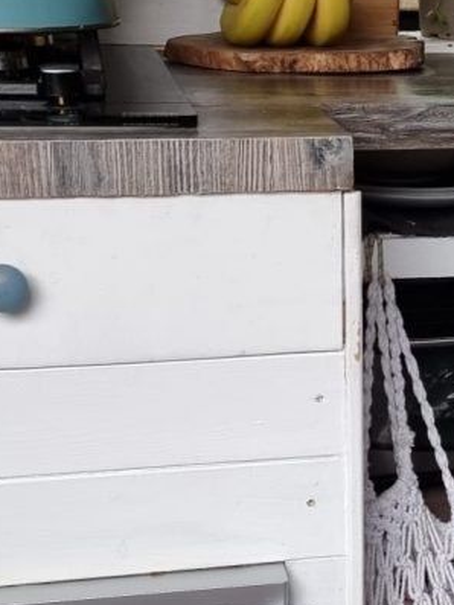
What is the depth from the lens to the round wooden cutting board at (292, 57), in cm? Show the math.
Edge pixels: (162, 52), (424, 57)
True size across the line of sight ≈ 31.4 cm
Apparent size = √((424 - 162)² + (57 - 52)²) = 262 px
Focal length ≈ 1250 px
Distance from the camera = focal length × true size / apparent size = 1250 × 31.4 / 262 = 149.8 cm
